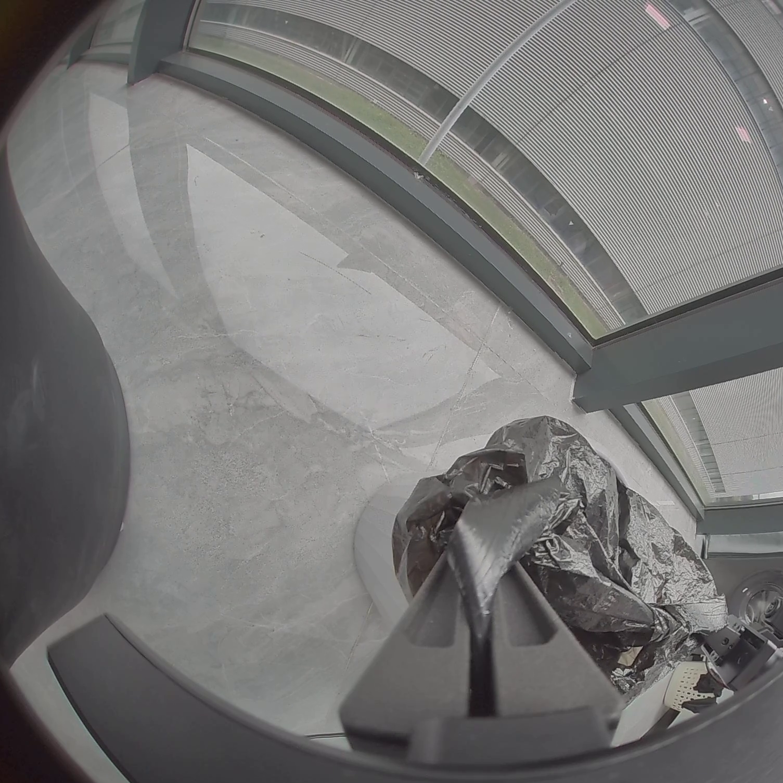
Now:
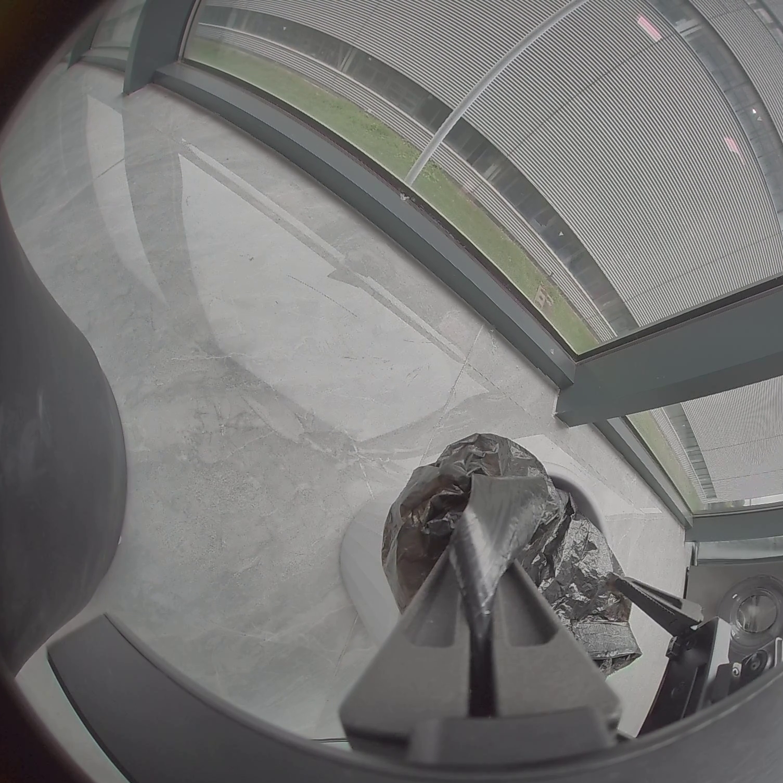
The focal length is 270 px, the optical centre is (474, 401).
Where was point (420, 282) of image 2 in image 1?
[436, 261]
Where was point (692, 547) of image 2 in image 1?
[702, 539]
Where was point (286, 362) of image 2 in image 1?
[299, 340]
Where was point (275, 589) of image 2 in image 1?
[285, 577]
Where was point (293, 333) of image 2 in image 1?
[305, 310]
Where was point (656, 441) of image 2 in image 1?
[668, 431]
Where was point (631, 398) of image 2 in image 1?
[646, 384]
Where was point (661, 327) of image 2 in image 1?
[681, 311]
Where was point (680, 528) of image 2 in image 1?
[692, 521]
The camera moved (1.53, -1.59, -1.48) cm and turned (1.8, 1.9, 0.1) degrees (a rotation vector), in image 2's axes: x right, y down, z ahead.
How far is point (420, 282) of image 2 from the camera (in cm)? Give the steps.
In image 1: (436, 261)
Lens distortion: too large to triangulate
Depth by eye ~ 45.3 cm
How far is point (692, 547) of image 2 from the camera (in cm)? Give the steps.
In image 1: (702, 539)
Lens distortion: too large to triangulate
Depth by eye ~ 128.8 cm
